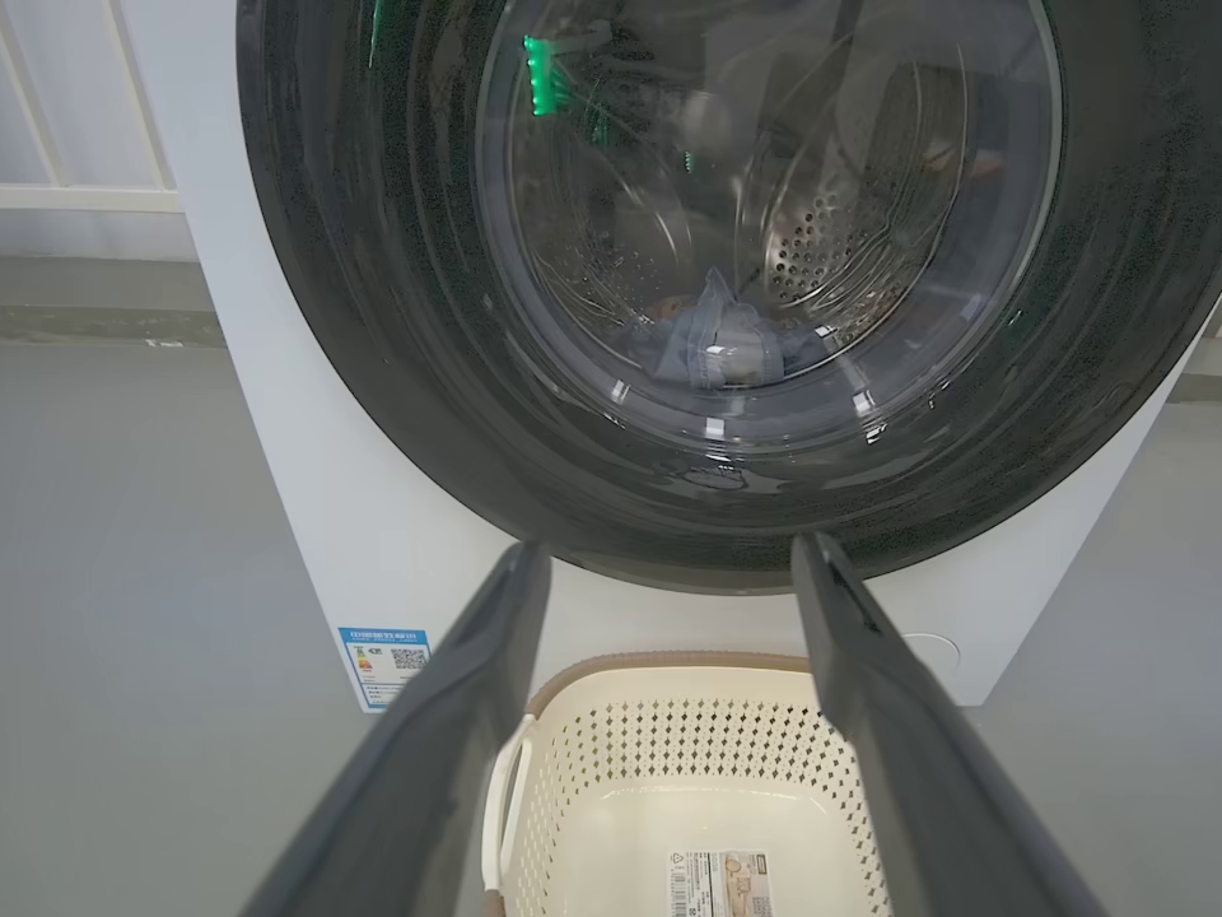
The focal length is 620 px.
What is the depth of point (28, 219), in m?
0.90
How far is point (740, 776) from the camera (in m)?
0.52
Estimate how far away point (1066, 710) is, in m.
0.61
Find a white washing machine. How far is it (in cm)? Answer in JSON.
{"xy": [530, 301], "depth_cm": 34.6}
